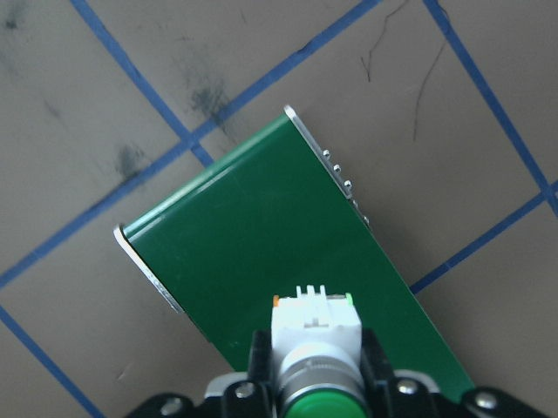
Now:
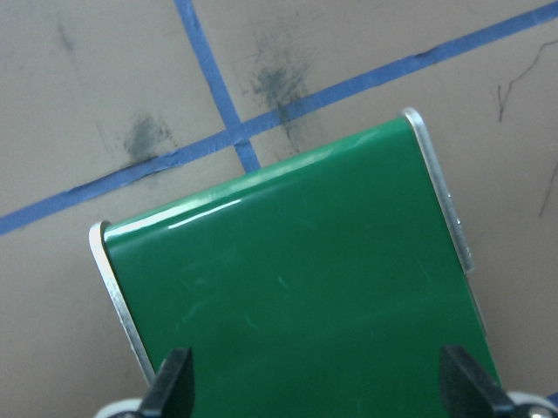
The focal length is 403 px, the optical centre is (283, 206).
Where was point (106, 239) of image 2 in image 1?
[125, 234]
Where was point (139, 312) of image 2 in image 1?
[159, 273]
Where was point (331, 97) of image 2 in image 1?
[246, 97]
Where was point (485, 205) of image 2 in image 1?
[372, 144]
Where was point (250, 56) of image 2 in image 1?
[182, 84]
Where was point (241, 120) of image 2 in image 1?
[190, 131]
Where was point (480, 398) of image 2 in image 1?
on the gripper
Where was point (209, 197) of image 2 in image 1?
[178, 195]
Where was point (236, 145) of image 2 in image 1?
[192, 149]
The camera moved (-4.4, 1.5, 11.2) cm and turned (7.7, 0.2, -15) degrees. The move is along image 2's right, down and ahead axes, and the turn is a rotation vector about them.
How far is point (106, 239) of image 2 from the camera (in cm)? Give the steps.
Match in image 1: (125, 234)
Lens distortion: small
Without the rotation = (125, 234) rotated by (-7.7, -0.2, 15) degrees = (113, 246)
Parallax in x = 113 - 106 = 7 px, too small to triangulate
Estimated depth: about 18.4 cm
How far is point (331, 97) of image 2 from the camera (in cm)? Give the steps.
Match in image 1: (246, 97)
Lens distortion: small
Without the rotation = (246, 97) rotated by (-7.7, -0.2, 15) degrees = (267, 147)
Parallax in x = 267 - 331 = -64 px
Pixels from centre = 267 - 283 = -16 px
Depth = (focal length * move right - pixels from centre * move ahead) / parallax = (403 * (-4.4) - (-16) * 11.2) / (-64) = (-1773.2 - (-179.2)) / (-64) = -1594 / (-64) = 24.9 cm
